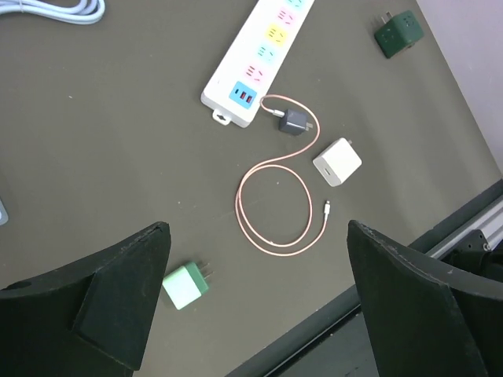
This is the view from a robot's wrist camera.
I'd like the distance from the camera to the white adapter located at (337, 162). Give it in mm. 473mm
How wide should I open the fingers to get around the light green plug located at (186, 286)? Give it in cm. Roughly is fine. 5cm
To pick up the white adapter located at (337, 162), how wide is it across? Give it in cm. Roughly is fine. 6cm
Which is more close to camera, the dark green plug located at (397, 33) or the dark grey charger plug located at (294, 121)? the dark grey charger plug
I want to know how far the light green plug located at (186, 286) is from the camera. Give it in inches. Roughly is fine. 14in
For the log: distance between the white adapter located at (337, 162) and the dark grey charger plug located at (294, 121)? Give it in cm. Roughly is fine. 9cm
